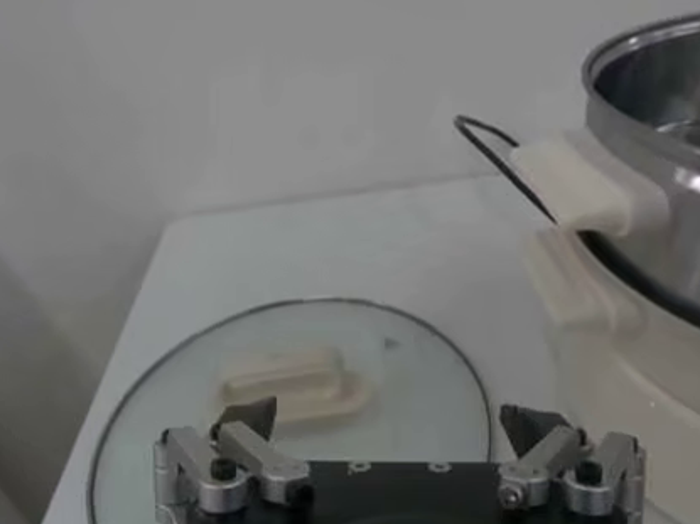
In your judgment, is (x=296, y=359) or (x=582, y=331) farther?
(x=296, y=359)

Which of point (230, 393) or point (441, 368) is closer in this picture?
point (230, 393)

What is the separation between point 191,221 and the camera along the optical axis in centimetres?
65.9

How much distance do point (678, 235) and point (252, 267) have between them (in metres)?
0.41

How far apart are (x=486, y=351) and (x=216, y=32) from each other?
1.344 ft

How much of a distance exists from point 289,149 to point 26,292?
389 mm

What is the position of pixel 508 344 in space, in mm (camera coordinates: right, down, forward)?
(125, 65, 434)

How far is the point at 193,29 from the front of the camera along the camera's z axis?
1.852 feet

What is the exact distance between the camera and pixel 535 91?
0.63 meters

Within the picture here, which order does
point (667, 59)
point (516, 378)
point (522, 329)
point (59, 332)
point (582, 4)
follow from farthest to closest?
point (59, 332)
point (582, 4)
point (522, 329)
point (516, 378)
point (667, 59)

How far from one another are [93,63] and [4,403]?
0.53 m

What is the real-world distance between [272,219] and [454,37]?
0.914 ft

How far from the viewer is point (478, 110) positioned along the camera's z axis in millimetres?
633

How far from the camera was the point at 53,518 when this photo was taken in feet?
1.18

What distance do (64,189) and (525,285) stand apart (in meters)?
0.52

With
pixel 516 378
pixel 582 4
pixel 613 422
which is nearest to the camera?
pixel 613 422

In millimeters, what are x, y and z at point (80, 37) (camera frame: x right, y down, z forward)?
(-269, -223, 561)

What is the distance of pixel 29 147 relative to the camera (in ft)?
2.02

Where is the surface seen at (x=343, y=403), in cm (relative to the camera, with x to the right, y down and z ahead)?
(-0.4, 9.3, 36.2)

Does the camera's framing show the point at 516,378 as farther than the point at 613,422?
Yes

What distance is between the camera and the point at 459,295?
490 millimetres

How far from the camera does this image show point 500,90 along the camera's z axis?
0.62 metres

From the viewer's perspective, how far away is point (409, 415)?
385 millimetres
